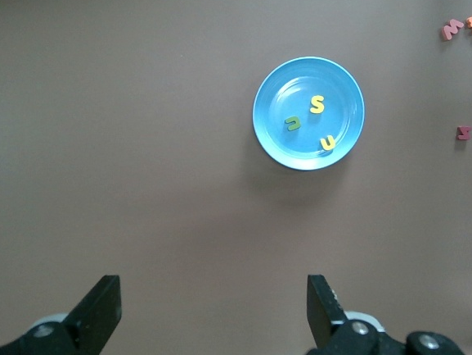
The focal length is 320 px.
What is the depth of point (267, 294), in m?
0.632
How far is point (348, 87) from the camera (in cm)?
55.4
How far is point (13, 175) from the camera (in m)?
0.596
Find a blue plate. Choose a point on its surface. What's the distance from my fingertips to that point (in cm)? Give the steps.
Where the fingertips would meet: at (214, 281), depth: about 16.4 cm
Blue plate: at (285, 93), depth: about 56.7 cm
Ahead = object depth - fingertip depth = 56.7 - 16.4 = 40.3 cm
Right of the fingertips: about 10.2 cm
Down from the fingertips: about -18.5 cm
Straight-line distance = sqrt(ahead^2 + right^2 + down^2) = sqrt(40.3^2 + 10.2^2 + (-18.5)^2) = 45.5 cm
